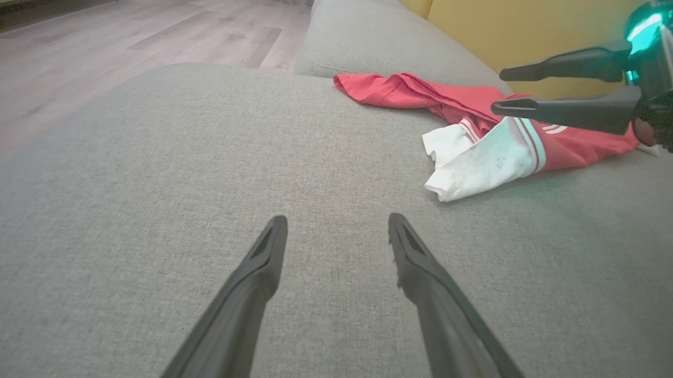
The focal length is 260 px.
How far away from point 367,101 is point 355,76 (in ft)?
0.225

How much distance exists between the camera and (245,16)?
216.9cm

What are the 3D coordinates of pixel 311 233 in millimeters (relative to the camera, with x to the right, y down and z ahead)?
(-18, 23, 178)

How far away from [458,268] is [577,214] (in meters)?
0.148

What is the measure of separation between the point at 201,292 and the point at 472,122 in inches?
11.80

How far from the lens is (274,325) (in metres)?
0.140

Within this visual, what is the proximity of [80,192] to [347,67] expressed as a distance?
520 mm

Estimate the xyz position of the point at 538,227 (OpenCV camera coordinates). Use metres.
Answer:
(0.168, 0.022, 0.210)

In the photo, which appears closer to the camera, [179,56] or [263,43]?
[179,56]

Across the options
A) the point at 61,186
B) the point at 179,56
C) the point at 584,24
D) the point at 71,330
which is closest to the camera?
the point at 71,330

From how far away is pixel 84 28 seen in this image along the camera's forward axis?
57.02 inches

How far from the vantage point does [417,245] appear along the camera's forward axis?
8.3cm

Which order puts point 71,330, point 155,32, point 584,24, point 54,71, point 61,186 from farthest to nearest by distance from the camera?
point 155,32 > point 54,71 > point 584,24 > point 61,186 > point 71,330

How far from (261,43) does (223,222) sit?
1874mm

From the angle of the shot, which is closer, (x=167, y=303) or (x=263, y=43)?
(x=167, y=303)

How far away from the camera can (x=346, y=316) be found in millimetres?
148

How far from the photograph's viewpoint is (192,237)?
165 millimetres

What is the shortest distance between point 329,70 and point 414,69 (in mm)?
194

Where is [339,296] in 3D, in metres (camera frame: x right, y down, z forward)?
(0.002, 0.058, 0.154)

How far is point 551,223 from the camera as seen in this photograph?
215 millimetres

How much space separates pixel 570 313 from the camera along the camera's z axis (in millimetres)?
166

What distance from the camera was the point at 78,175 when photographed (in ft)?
0.621

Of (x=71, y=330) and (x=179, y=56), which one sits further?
(x=179, y=56)
